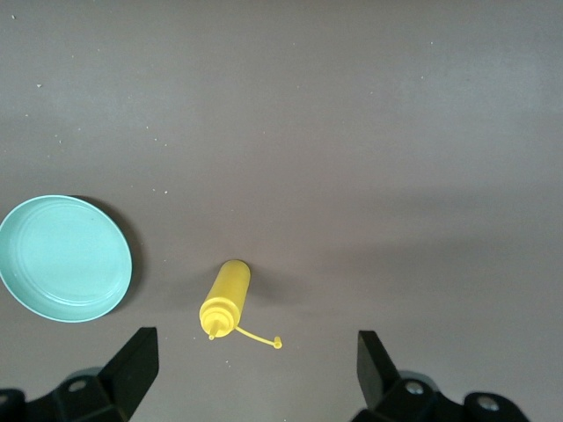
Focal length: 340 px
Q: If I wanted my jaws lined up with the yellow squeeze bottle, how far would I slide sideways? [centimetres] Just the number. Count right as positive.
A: -5.7
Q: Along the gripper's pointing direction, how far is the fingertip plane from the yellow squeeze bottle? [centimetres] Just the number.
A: 21.4
